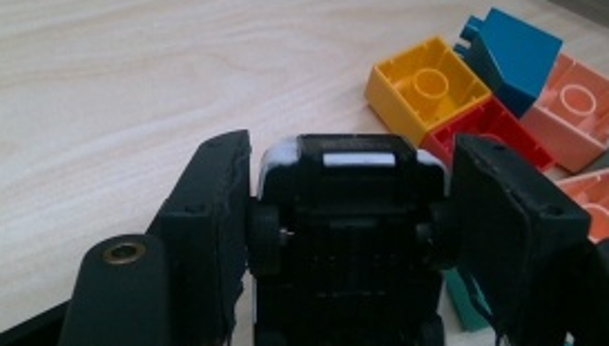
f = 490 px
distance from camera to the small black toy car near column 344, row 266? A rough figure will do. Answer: I'd say 10 centimetres.
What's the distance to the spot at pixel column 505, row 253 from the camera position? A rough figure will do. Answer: It's 8 centimetres away.
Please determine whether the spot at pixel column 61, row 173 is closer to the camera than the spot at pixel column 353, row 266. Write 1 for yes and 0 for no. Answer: 0
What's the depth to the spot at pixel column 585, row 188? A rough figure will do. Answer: Around 16 centimetres.
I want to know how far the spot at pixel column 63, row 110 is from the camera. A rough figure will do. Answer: The depth is 18 centimetres.
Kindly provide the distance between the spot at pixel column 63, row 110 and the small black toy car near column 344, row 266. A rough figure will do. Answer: roughly 14 centimetres
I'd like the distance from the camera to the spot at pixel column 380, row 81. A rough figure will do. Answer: Close to 17 centimetres.
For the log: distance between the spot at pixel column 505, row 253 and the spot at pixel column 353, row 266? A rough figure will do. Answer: Just about 3 centimetres.
